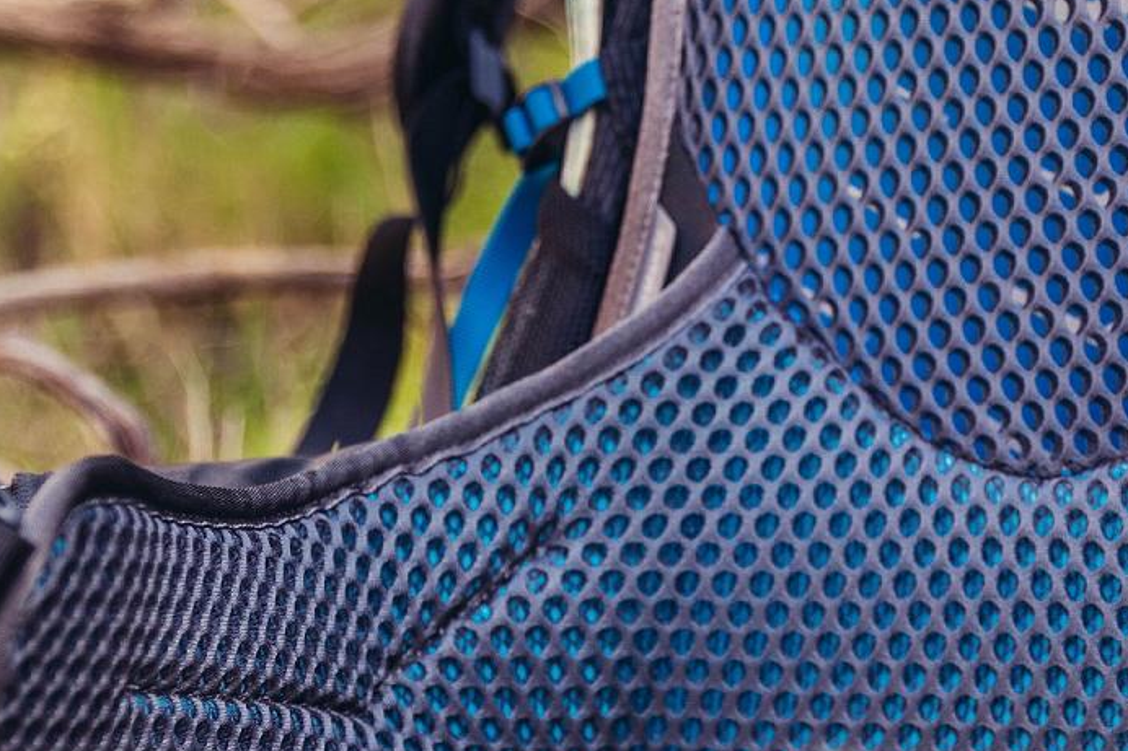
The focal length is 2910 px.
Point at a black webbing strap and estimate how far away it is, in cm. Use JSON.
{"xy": [365, 346], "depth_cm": 84.1}
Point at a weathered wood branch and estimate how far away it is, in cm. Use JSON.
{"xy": [118, 287], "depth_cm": 107.9}
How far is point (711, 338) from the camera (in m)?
0.699
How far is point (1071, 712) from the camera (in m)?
0.686
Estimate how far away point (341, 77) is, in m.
1.157
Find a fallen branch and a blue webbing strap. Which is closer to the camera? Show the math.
Fallen branch: pixel (35, 375), depth ~ 94.2 cm
Blue webbing strap: pixel (515, 219), depth ~ 76.6 cm
Depths: 76.6 < 94.2
Closer: blue webbing strap
